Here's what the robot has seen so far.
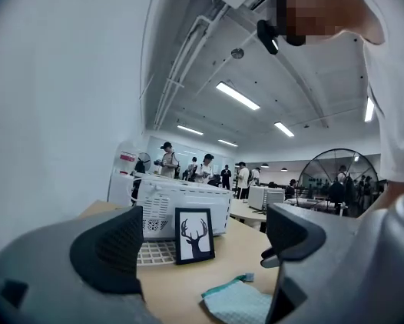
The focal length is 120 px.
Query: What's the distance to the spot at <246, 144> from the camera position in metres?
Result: Looks like 6.20 m.
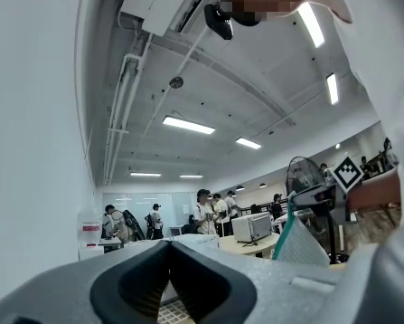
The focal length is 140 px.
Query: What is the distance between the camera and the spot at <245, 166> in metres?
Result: That's 5.82 m.
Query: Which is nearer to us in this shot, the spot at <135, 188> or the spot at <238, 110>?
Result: The spot at <238, 110> sits closer.
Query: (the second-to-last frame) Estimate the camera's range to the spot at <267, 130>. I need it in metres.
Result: Depth: 5.12 m.
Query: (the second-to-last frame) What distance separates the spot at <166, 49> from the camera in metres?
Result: The spot at <166, 49> sits about 1.90 m away.
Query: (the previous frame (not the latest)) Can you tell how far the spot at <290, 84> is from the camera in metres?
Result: 2.21 m.
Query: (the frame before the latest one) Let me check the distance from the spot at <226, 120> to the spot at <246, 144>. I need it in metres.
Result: Somewhere around 2.00 m.
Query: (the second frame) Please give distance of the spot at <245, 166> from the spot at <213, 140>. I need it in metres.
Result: Around 1.79 m.
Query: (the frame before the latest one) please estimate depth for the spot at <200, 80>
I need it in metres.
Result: The camera is 2.97 m from the spot at <200, 80>.
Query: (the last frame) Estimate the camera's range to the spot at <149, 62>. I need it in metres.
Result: The depth is 2.08 m.
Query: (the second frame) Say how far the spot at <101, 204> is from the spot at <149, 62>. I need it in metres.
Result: Roughly 4.89 m.
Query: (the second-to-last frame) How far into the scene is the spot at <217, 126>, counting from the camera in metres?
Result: Depth: 5.80 m.
